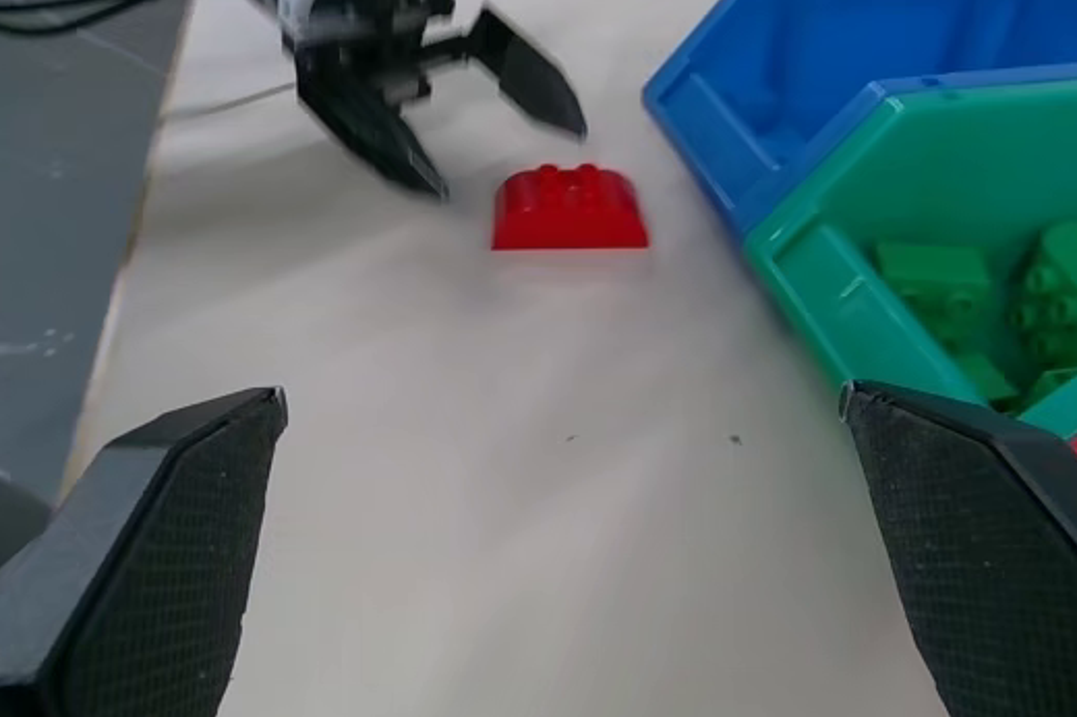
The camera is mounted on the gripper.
**depth from camera for the block
Report lengths in m.**
0.320 metres.

**Can I get the width of the block in m?**
0.032 metres.

**What is the length of the block at its widest or tallest, whichever is longer in m?**
0.058 metres.

